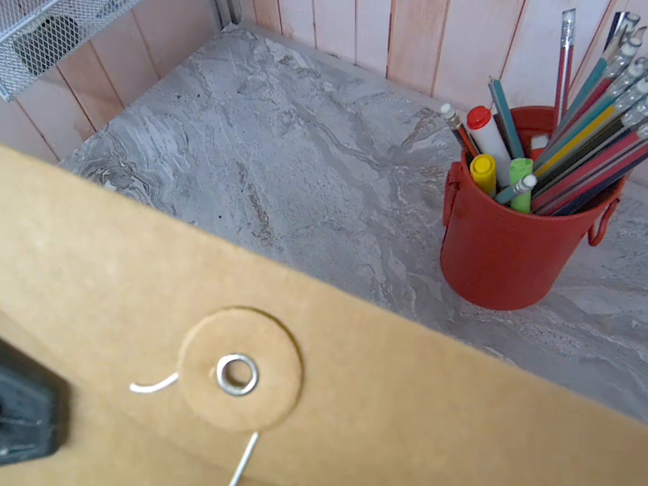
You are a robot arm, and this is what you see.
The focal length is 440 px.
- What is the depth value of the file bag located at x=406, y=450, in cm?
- 8.5 cm
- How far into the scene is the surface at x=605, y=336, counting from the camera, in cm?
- 37.5 cm
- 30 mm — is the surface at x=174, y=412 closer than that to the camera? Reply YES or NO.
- NO
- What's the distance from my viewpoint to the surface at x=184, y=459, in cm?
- 8.4 cm
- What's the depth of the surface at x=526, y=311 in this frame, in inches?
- 15.4 in
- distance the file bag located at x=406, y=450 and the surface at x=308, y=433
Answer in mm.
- 19 mm
